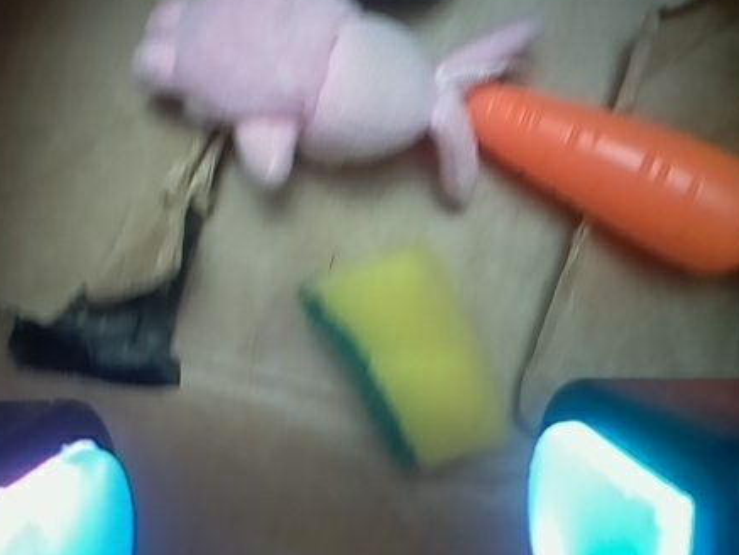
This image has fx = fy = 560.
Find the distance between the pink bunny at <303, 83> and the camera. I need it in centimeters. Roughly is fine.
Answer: Looks like 12 centimeters.
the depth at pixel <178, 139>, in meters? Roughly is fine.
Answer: Close to 0.15 meters.
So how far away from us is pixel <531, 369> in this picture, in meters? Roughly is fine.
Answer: It's 0.16 meters away.
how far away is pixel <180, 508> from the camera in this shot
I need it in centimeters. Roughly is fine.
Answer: It's about 16 centimeters away.
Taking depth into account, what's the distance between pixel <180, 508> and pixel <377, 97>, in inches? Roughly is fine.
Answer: approx 5 inches
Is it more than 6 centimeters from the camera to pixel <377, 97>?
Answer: Yes.
